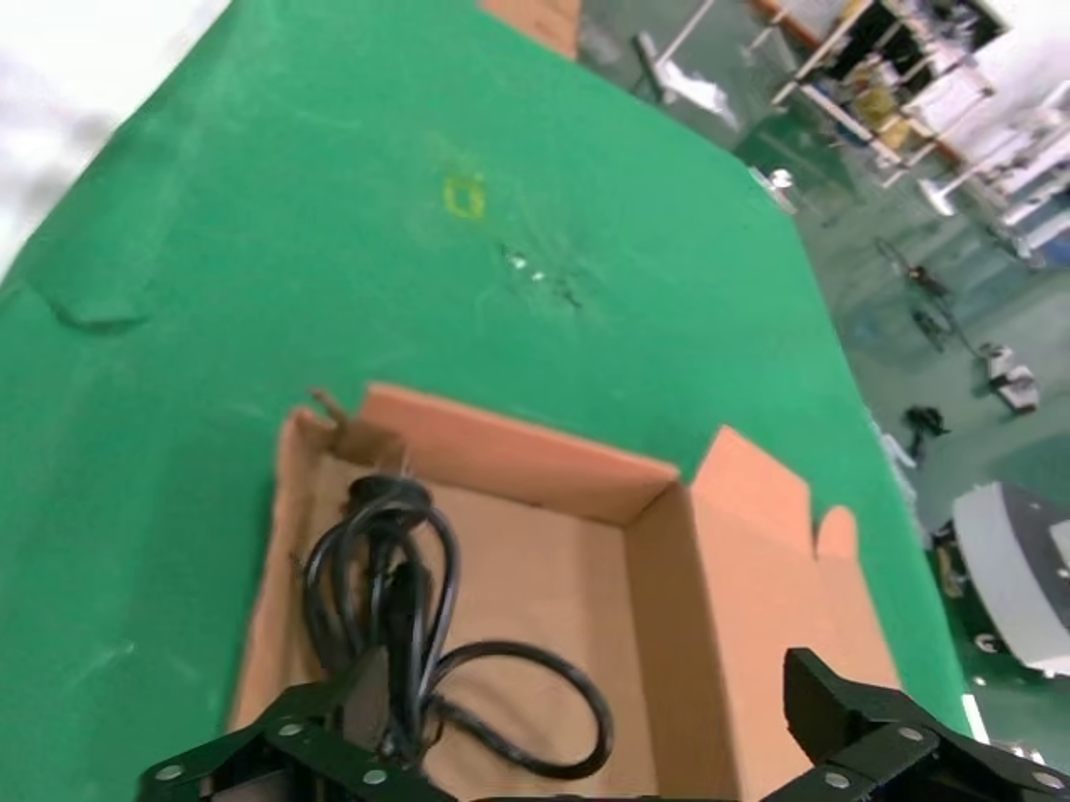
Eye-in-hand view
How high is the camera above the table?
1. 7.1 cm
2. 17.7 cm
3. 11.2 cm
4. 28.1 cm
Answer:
4. 28.1 cm
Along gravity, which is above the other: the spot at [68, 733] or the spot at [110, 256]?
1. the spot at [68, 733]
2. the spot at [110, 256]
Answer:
2. the spot at [110, 256]
